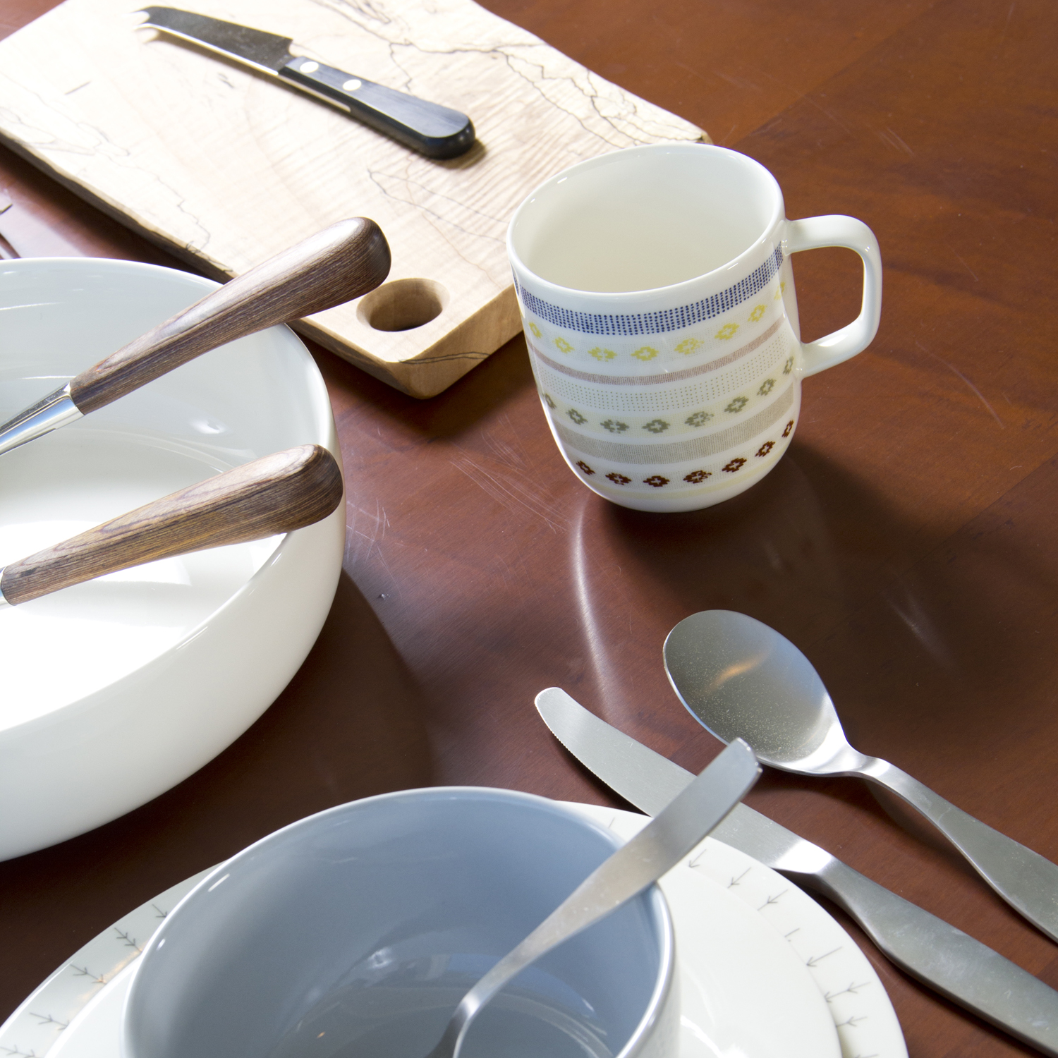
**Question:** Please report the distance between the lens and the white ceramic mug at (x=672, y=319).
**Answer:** Roughly 46.5 cm

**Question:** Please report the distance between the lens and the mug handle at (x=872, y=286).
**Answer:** Roughly 50.4 cm

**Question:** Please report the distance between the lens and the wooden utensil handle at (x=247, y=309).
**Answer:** Roughly 50.7 cm

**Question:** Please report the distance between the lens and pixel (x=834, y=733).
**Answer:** Roughly 45.8 cm

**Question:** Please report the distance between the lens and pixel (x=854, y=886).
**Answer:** Roughly 42.6 cm

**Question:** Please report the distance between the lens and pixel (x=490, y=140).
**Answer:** Roughly 69.1 cm

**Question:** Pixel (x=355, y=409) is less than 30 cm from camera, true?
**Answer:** No

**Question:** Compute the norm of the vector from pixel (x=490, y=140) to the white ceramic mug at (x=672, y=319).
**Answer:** Roughly 25.6 cm

